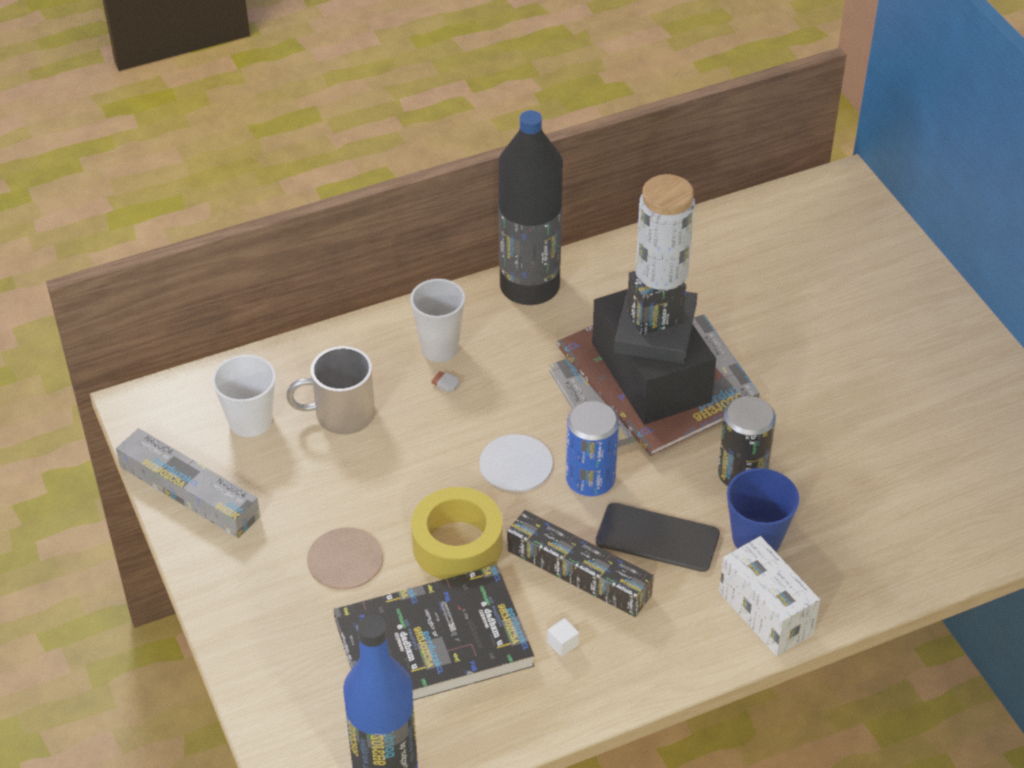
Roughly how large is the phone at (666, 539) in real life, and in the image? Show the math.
Real size ≈ 15.0 cm
Edge pixels: (601, 523), (714, 551)
Size in pixels = sqrt((714 - 601)^2 + (551 - 523)^2) = 116 px
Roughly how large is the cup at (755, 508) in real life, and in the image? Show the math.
Real size ≈ 8.6 cm
Edge pixels: (728, 506), (795, 512)
Size in pixels = sqrt((795 - 728)^2 + (512 - 506)^2) = 67 px
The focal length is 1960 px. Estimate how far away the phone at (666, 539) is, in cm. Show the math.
Distance from the camera = focal length * real size / size in pixels = 1960 * 15.0 / 116 = 253.4 cm
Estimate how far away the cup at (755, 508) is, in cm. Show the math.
Distance from the camera = focal length * real size / size in pixels = 1960 * 8.6 / 67 = 251.6 cm
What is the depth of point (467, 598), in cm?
242.6
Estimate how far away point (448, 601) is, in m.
2.423
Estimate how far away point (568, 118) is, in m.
4.116
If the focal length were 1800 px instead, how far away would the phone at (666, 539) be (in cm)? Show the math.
Distance from the camera = focal length * real size / size in pixels = 1800 * 15.0 / 116 = 232.8 cm
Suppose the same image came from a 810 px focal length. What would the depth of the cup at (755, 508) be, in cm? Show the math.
Distance from the camera = focal length * real size / size in pixels = 810 * 8.6 / 67 = 104.0 cm
